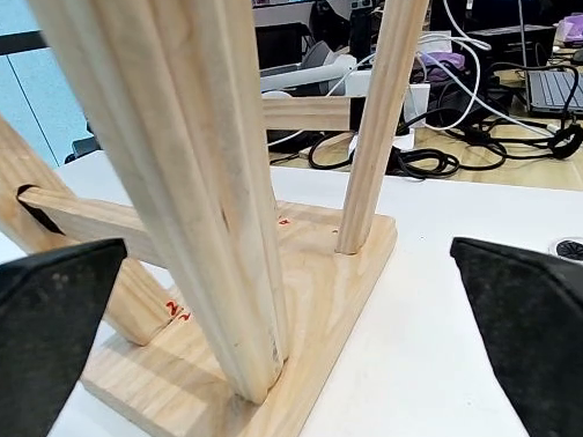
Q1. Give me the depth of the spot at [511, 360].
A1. 7.3 centimeters

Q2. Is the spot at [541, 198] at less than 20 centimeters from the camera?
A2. No

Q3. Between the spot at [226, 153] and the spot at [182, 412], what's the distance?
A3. 13.8 centimeters

